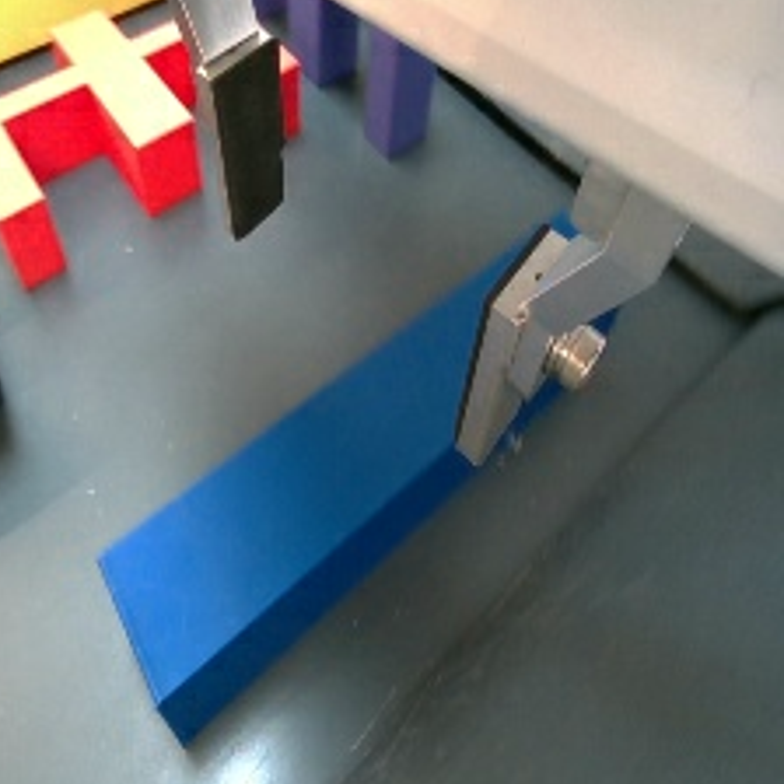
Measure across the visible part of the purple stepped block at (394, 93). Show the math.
True size ≈ 3.2 cm
Opposite edges: (370, 91), (429, 97)
Size in pixels = sqrt((429 - 370)^2 + (97 - 91)^2) = 59 px
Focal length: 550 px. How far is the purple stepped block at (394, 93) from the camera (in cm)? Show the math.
Distance = focal length * true size / size in pixels = 550 * 3.2 / 59 = 29.8 cm
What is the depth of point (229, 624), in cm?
14.5
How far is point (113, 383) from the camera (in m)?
0.224
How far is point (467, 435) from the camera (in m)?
0.136
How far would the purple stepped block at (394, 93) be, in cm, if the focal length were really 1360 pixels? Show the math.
Distance = focal length * true size / size in pixels = 1360 * 3.2 / 59 = 73.8 cm
